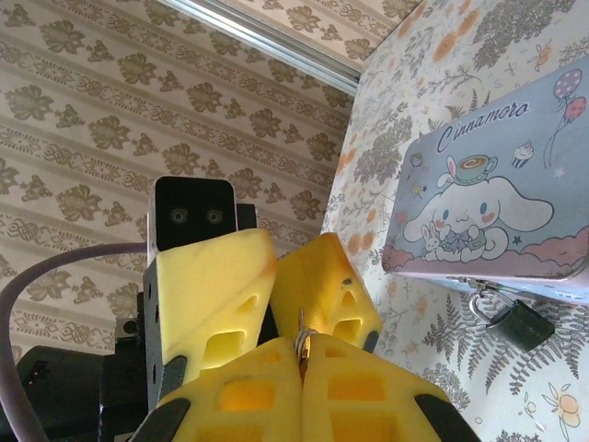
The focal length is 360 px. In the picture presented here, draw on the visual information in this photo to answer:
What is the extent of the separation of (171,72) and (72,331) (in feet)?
1.70

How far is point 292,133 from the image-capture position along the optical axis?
795mm

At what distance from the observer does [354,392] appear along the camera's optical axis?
7.2cm

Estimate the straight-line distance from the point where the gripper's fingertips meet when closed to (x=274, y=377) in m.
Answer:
0.02

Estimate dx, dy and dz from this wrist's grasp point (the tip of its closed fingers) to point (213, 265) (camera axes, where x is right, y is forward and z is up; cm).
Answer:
(-2.4, 0.5, 2.3)

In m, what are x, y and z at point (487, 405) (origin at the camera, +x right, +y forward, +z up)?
(0.142, 0.265, -0.138)

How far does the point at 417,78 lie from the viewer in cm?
53.4

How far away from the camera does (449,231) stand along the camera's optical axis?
0.26m

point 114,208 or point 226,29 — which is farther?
point 226,29

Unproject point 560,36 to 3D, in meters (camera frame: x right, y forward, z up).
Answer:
(0.233, 0.314, 0.163)

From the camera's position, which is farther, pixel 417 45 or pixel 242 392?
pixel 417 45

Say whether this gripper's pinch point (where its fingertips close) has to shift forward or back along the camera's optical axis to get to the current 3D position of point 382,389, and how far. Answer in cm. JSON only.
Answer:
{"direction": "back", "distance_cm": 2.5}

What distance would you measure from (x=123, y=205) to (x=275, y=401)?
0.67 m

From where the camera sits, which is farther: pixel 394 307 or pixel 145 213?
pixel 145 213

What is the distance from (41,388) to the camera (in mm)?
177

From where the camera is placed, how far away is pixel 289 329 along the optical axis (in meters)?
0.14

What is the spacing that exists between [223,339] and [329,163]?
2.424 feet

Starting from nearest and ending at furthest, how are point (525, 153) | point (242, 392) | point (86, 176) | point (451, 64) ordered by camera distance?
point (242, 392) < point (525, 153) < point (451, 64) < point (86, 176)

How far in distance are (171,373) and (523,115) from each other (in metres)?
0.24

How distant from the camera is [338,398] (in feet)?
0.23

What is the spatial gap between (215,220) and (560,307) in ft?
0.77

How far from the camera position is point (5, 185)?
1.967 feet

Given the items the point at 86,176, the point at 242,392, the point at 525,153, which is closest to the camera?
the point at 242,392

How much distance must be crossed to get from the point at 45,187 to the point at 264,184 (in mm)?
395

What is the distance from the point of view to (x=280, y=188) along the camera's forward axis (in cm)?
76.8

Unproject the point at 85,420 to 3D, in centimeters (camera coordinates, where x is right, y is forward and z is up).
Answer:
(-10.5, 17.6, -9.9)

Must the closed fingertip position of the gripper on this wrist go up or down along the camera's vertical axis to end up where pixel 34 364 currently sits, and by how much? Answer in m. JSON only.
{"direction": "down", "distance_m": 0.039}
